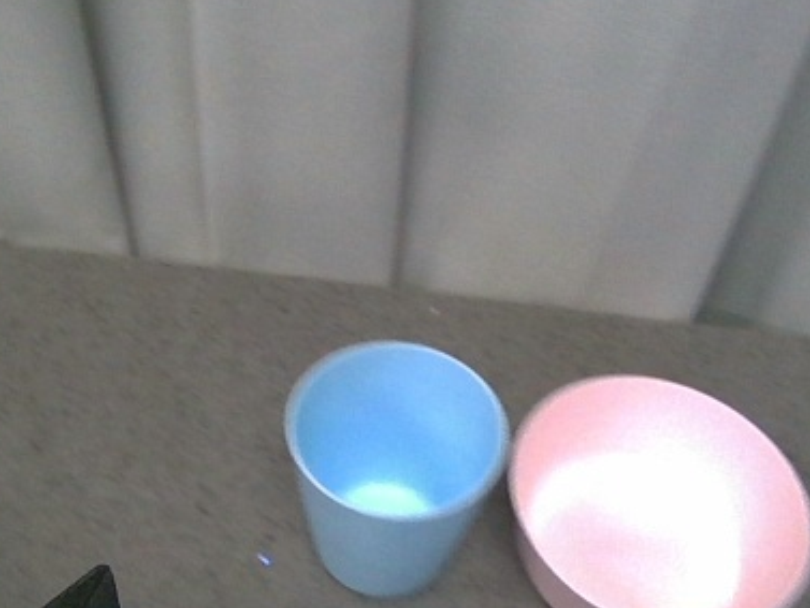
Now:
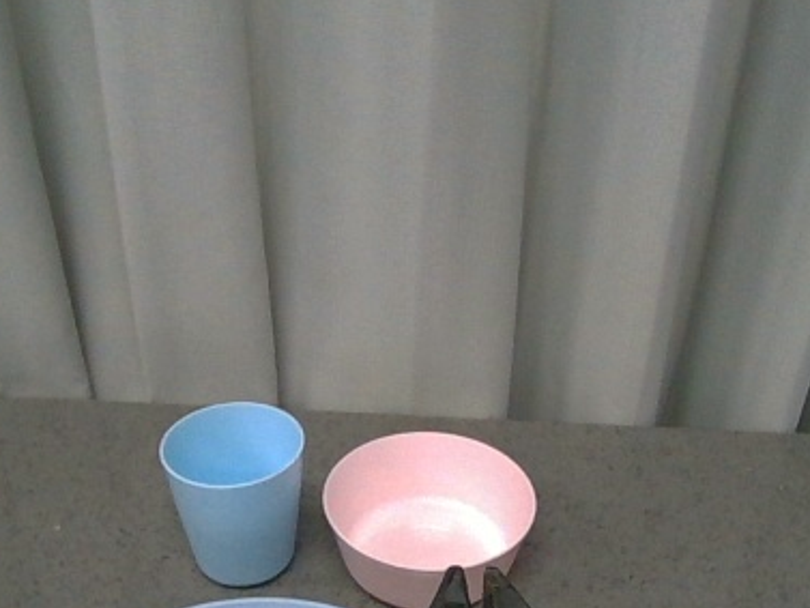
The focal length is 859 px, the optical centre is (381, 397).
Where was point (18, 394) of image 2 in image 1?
[28, 242]
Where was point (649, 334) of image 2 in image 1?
out of view
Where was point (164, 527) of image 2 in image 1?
[261, 485]
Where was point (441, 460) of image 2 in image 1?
[653, 416]
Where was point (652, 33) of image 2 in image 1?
out of view
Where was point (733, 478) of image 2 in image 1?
out of view
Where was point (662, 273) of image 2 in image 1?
out of view
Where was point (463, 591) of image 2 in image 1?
on the gripper
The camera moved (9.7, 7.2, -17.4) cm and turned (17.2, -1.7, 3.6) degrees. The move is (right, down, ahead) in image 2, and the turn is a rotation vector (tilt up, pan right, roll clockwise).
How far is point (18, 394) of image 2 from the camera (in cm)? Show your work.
Match in image 1: (28, 242)
Lens distortion: small
Corrected for the turn = (28, 242) rotated by (-17.2, 1.7, -3.6) degrees = (58, 524)
Shift in y = 524 - 394 = 130 px
Pixels from centre = 524 - 397 = 127 px
Depth = (focal length · move down - pixels from centre · move ahead) / shift = (859 · 7.2 - 127 · (-17.4)) / 130 = (6184.8 - (-2209.8)) / 130 = 8394.6 / 130 = 64.6 cm
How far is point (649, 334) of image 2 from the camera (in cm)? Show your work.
Match in image 1: out of view, so can't triangulate
Depth by eye ≈ 59.1 cm
